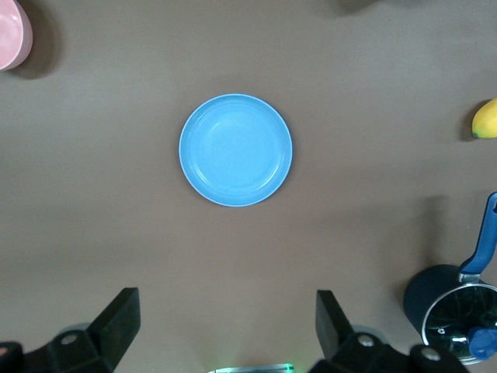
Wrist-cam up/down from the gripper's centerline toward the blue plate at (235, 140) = up
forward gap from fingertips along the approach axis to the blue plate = 0.39 meters
